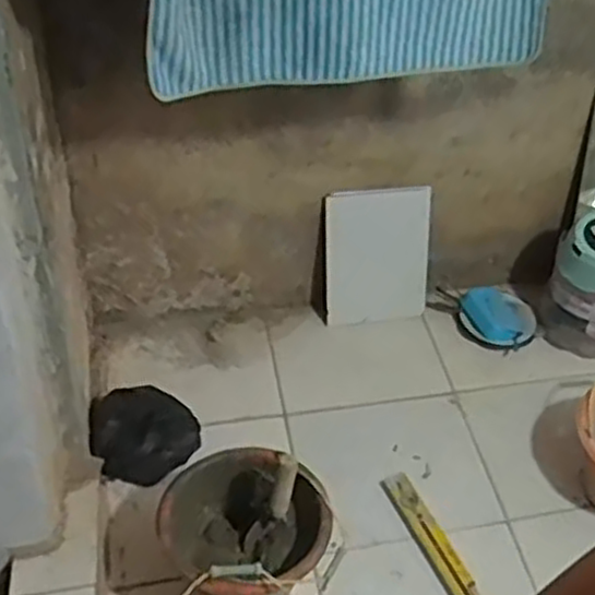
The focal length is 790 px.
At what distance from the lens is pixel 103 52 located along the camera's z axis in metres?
1.54

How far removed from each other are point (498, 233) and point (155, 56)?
4.073 ft

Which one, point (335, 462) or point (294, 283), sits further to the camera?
point (294, 283)

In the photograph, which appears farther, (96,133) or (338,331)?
(338,331)

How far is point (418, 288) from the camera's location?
212.2 cm

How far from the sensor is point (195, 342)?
6.691ft

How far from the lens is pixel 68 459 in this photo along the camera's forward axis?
162.2cm

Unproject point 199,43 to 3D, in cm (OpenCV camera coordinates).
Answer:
(-14.5, -37.8, 118.1)

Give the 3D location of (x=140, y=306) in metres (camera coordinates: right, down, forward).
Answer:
(-0.388, 0.021, 2.016)

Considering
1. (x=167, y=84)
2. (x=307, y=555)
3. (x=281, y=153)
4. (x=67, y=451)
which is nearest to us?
(x=167, y=84)

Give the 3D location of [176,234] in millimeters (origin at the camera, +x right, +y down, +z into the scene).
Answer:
(-286, -151, 1913)

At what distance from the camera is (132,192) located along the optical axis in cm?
181.0

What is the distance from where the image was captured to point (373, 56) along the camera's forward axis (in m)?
1.27

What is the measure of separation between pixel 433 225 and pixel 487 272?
0.768 feet

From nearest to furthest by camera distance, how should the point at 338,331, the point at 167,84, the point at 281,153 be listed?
the point at 167,84
the point at 281,153
the point at 338,331

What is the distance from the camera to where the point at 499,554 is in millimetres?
1568

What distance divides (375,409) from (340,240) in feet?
1.43

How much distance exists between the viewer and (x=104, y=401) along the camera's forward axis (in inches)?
69.61

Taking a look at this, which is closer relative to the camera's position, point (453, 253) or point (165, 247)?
point (165, 247)

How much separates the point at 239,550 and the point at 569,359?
98.7cm

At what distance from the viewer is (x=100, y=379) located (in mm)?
1879

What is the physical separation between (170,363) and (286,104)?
0.69 m

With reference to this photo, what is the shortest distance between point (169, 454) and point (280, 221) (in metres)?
0.62
